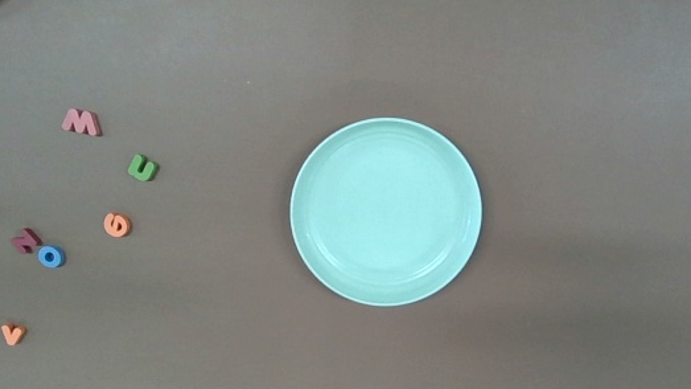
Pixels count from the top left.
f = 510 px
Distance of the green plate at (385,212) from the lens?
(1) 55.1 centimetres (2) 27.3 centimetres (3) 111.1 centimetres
(1) 55.1 centimetres

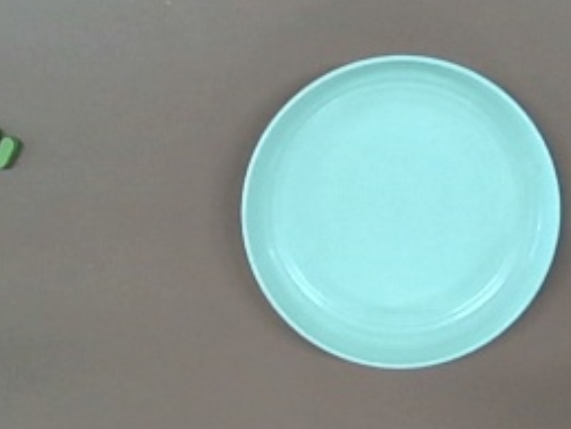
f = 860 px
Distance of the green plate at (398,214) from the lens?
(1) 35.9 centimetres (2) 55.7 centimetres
(2) 55.7 centimetres

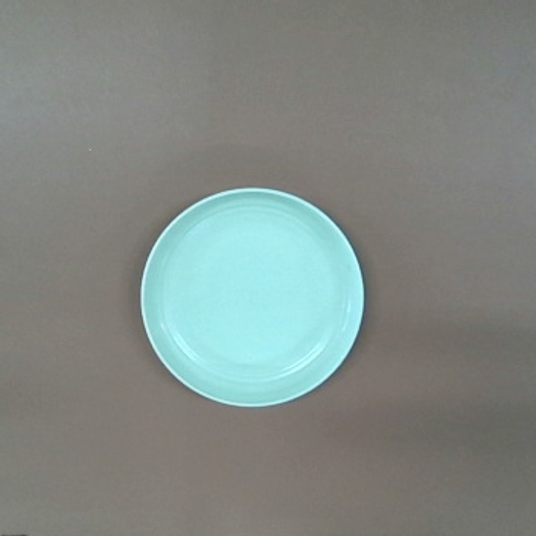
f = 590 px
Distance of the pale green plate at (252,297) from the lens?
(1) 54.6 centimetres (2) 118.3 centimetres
(1) 54.6 centimetres

